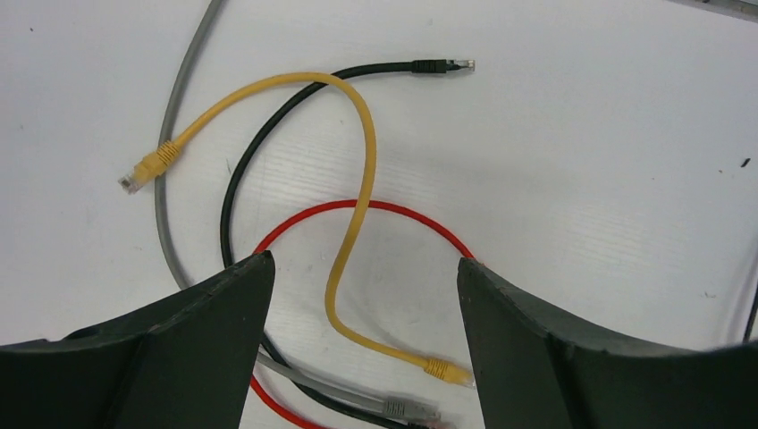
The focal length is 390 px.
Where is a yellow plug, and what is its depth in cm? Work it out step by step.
Pixel: (159, 160)
Edges: (122, 187), (178, 147)
Apparent span = √((178 − 122)² + (187 − 147)²) = 69 px
True span ≈ 5.0 cm
Depth = focal length × true span / apparent span = 390 × 5.0 / 69 = 28.3 cm
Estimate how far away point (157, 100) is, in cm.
27.5
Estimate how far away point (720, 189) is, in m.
0.289
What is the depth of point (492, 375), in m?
0.103
